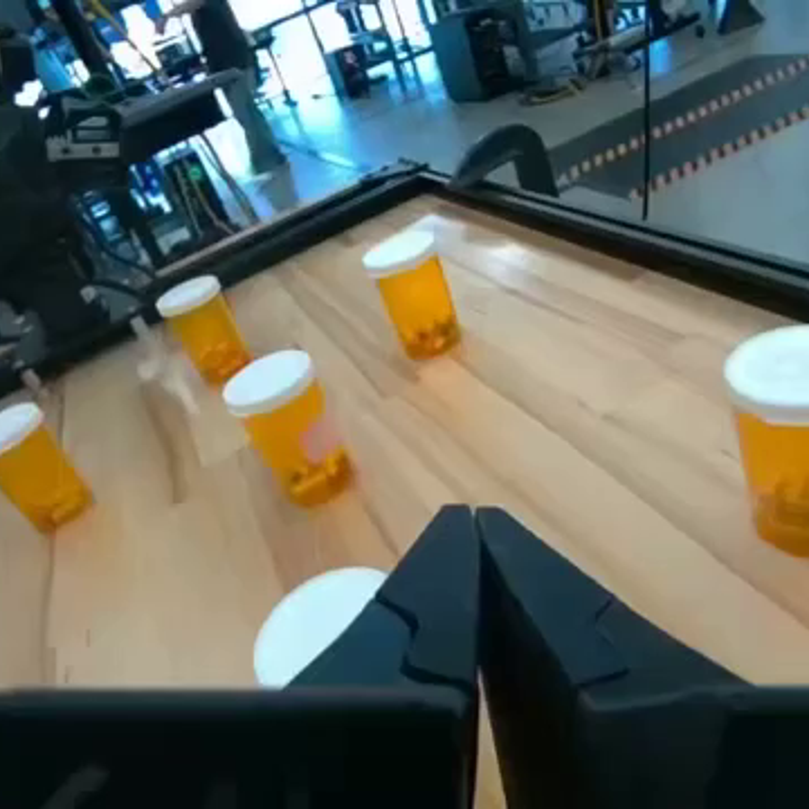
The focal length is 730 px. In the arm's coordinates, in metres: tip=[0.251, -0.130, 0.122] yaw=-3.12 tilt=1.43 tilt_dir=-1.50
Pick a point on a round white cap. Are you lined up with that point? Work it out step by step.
Round white cap: at (322, 605)
Where the gripper would land if lowered vertically: below the picture
Error right in the picture ≈ -0.058 m
Error up in the picture ≈ 0.065 m
Picture right, in the arm's axes = (cos(yaw), sin(yaw)) = (cos(-3.12), sin(-3.12)) = (-1.000, -0.022)
Picture up, in the arm's axes = (-sin(yaw), cos(yaw)) = (0.022, -1.000)
Move = error right · picture right + error up · picture up = -0.058 · (-1.000, -0.022) + 0.065 · (0.022, -1.000) = (0.059, -0.064) m
New position = tip + move = (0.251, -0.130) + (0.059, -0.064) = (0.310, -0.194) m
Distance to move = √(0.059² + (-0.064)²) = 0.087 m
Lined up (within 0.02 m)? 0.087 ≥ 0.02, so no
